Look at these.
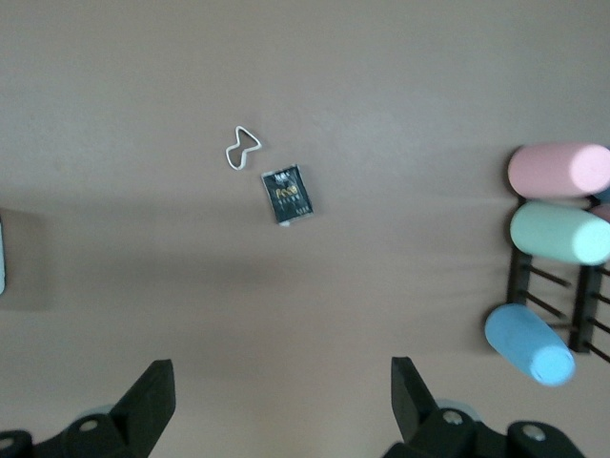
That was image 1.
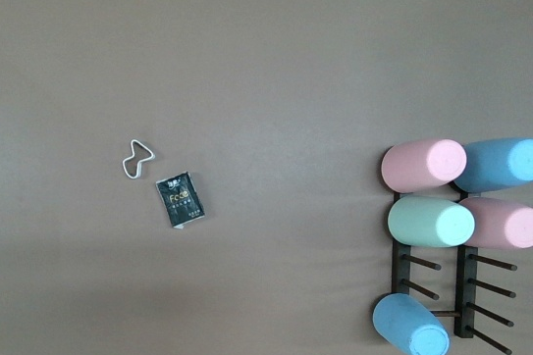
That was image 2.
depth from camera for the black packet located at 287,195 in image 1 Roughly 51.4cm
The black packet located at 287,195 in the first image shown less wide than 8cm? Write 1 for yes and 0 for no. 1
